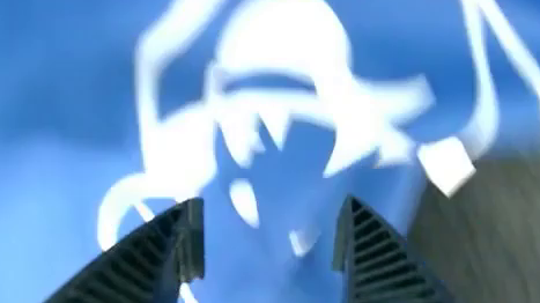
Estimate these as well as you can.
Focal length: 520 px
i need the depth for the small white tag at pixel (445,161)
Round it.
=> about 17 centimetres
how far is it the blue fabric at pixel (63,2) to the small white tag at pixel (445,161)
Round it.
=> about 13 centimetres
